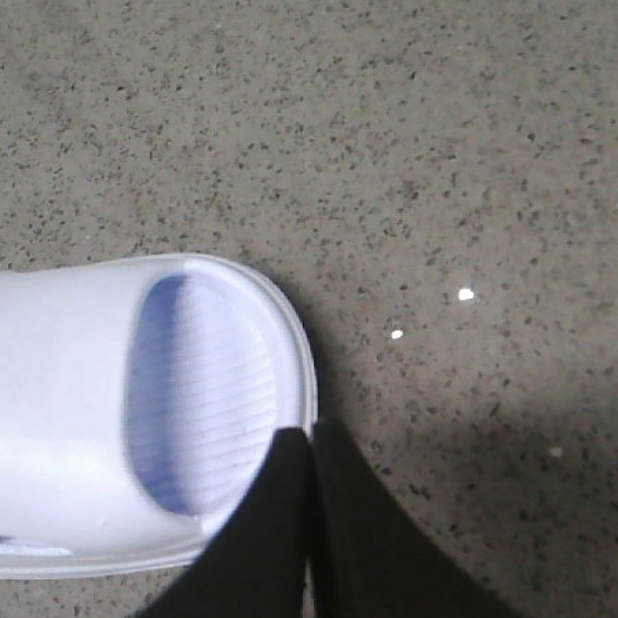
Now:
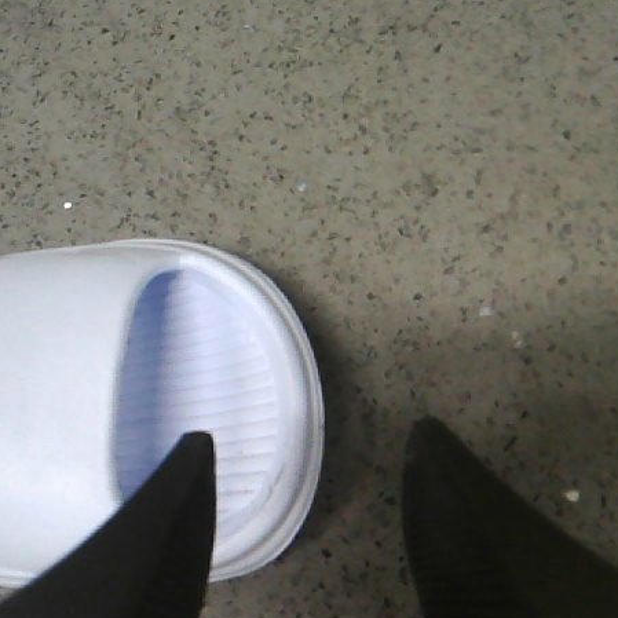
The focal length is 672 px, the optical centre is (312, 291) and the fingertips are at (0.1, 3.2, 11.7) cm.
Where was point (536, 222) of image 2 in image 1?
[507, 213]
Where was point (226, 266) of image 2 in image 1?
[228, 268]
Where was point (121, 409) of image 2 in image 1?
[134, 404]
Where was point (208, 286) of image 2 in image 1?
[212, 288]
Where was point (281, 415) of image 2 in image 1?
[280, 399]
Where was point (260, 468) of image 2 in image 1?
[261, 442]
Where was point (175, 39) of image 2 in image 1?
[182, 89]
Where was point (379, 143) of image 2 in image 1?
[364, 159]
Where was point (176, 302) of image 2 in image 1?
[184, 305]
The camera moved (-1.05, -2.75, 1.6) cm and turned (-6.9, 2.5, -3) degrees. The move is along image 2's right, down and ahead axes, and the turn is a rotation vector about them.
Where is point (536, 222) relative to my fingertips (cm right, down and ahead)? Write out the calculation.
In image 1: (507, 213)
Lens distortion: small
With the camera's turn undone = (507, 213) rotated by (6.9, -2.5, 3) degrees = (485, 141)
Disparity in y = 141 - 222 = -81 px
Pixels from centre = 141 - 291 = -150 px
Depth = (focal length * move down - pixels from centre * move ahead) / disparity = (672 * (-2.75) - (-150) * 1.6) / (-81) = (-1848 - (-240)) / (-81) = -1608 / (-81) = 19.9 cm
Right of the camera = (x - centre x) * depth / focal length = (536 - 312) * 19.9 / 672 = 6.6 cm
Down from the camera = (y - centre y) * depth / focal length = (222 - 291) * 19.9 / 672 = -2.0 cm
From the fingertips = (right, down, depth) - fingertips = (6.6, -2.0, 19.9) - (0.1, 3.2, 11.7) = (6.5, -5.2, 8.2) cm
Would closing now pinch that exact spot? no
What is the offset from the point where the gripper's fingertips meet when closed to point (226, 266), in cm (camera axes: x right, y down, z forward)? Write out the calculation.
In image 1: (228, 268)
Lens distortion: small
With the camera's turn undone = (228, 268) rotated by (6.9, -2.5, 3) degrees = (200, 181)
Disparity in y = 181 - 266 = -85 px
Pixels from centre = 181 - 291 = -110 px
Depth = (focal length * move down - pixels from centre * move ahead) / disparity = (672 * (-2.75) - (-110) * 1.6) / (-85) = (-1848 - (-176)) / (-85) = -1672 / (-85) = 19.7 cm
Right of the camera = (x - centre x) * depth / focal length = (226 - 312) * 19.7 / 672 = -2.5 cm
Down from the camera = (y - centre y) * depth / focal length = (266 - 291) * 19.7 / 672 = -0.7 cm
From the fingertips = (right, down, depth) - fingertips = (-2.5, -0.7, 19.7) - (0.1, 3.2, 11.7) = (-2.6, -3.9, 8.0) cm
Would closing now pinch that exact spot? no
